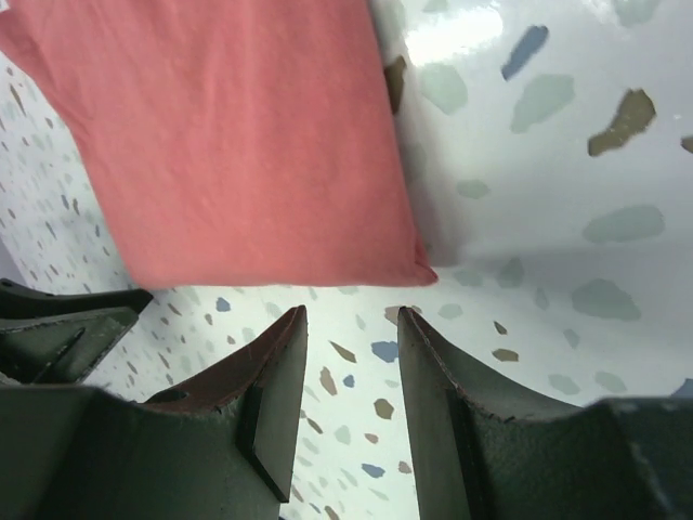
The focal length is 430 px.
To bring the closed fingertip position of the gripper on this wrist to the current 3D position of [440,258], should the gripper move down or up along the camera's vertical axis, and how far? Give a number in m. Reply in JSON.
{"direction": "up", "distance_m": 0.021}

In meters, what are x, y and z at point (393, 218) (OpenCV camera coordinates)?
(0.014, -0.017, 0.152)

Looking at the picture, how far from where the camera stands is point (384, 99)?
0.467 feet

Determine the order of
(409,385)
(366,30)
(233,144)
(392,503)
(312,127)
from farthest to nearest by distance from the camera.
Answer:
(392,503) → (233,144) → (312,127) → (366,30) → (409,385)

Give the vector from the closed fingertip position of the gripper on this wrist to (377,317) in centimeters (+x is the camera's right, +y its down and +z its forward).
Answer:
(1.2, 0.7, 5.5)

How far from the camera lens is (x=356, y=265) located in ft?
0.545

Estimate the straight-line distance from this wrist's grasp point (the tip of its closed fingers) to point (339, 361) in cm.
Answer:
9.5

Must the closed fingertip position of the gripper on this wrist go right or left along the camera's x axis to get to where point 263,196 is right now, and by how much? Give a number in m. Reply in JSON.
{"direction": "left", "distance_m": 0.037}

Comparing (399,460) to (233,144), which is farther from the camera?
(399,460)

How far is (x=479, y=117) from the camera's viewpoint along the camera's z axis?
0.136m

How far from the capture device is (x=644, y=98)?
0.356 ft

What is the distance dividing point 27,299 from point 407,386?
33.6 cm

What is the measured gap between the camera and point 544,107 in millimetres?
123

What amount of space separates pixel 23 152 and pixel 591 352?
499 millimetres

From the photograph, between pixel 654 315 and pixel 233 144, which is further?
pixel 233 144

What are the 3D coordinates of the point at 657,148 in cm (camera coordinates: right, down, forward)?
(8.0, -3.1, 11.1)

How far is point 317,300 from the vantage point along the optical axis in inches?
8.92

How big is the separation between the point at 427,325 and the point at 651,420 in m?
0.093

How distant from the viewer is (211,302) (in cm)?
30.0

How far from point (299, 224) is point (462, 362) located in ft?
0.325

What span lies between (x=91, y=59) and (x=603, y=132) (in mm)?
255

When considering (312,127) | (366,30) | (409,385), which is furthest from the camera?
(312,127)

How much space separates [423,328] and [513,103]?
73 mm

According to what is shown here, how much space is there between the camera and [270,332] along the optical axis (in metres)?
0.118

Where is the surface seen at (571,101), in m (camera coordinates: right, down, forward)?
(0.061, -0.046, 0.118)

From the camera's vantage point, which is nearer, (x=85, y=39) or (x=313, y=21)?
(x=313, y=21)

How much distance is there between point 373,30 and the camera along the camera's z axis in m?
0.139
